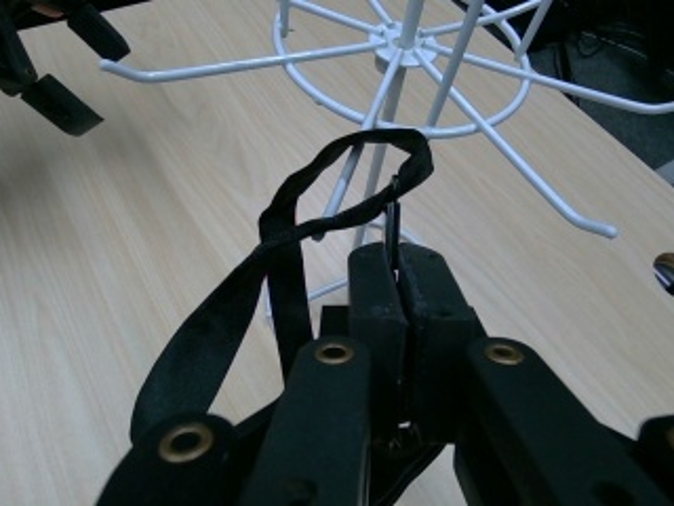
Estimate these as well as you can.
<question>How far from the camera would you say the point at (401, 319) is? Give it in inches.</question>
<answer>Along the camera's viewing axis, the point at (401, 319) is 3 inches out.</answer>
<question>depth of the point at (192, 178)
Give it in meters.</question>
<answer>The z-distance from the camera to the point at (192, 178) is 0.39 meters.</answer>
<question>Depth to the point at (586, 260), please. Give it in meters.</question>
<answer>In this image, the depth of the point at (586, 260) is roughly 0.38 meters.</answer>
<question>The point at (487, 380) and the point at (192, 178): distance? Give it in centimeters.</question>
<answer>Straight-line distance, the point at (487, 380) to the point at (192, 178): 36 centimeters.</answer>
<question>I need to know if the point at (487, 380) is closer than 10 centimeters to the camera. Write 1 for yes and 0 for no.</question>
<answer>1</answer>
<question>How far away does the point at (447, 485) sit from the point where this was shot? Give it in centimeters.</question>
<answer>From the lens, the point at (447, 485) is about 28 centimeters away.</answer>
